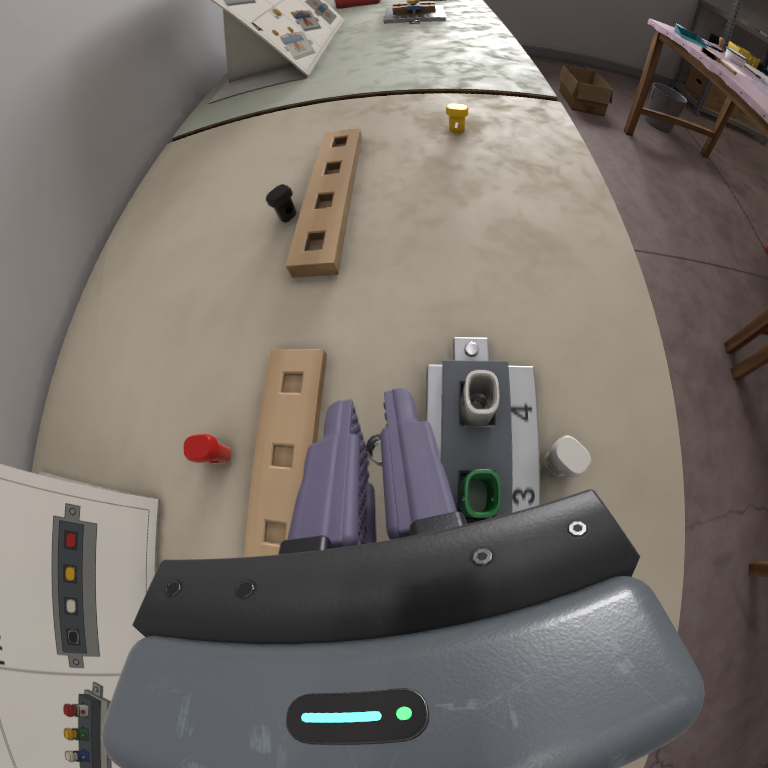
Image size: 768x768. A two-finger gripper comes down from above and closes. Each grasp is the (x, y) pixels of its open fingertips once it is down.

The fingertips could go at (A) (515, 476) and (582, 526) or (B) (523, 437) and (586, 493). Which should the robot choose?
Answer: B

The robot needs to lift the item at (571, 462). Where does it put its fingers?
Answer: [[538, 486], [577, 437]]

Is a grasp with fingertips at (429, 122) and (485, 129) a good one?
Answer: Yes

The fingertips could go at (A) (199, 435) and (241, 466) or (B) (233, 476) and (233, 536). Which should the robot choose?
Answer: A

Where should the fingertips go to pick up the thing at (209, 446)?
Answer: [[215, 483], [219, 426]]

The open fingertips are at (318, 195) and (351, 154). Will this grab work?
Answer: No

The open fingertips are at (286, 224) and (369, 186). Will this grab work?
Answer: No

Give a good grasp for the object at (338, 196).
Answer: [[306, 177], [365, 186]]

